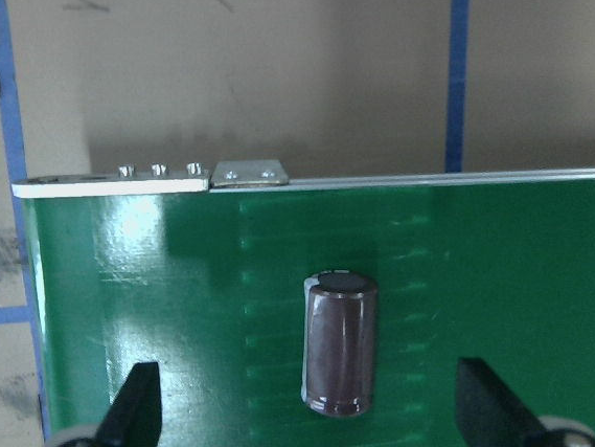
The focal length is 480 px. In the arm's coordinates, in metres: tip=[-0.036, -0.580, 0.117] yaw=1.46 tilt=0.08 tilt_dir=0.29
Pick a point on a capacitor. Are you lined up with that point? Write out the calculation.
Capacitor: pixel (341, 297)
Where the gripper would land: (291, 309)
Gap right in the image ≈ 0.019 m
Gap up in the image ≈ 0.010 m
Image right, in the arm's axes = (cos(yaw), sin(yaw)) = (cos(1.46), sin(1.46)) = (0.111, 0.994)
Image up, in the arm's axes = (-sin(yaw), cos(yaw)) = (-0.994, 0.111)
Move = gap right × image right + gap up × image up = 0.019 × (0.111, 0.994) + 0.010 × (-0.994, 0.111) = (-0.008, 0.020) m
Goal = tip + move = (-0.036, -0.580) + (-0.008, 0.020) = (-0.044, -0.560) m
Distance to move = √((-0.008)² + 0.020²) = 0.022 m
Lined up (within 0.02 m)? 0.022 ≥ 0.02, so no
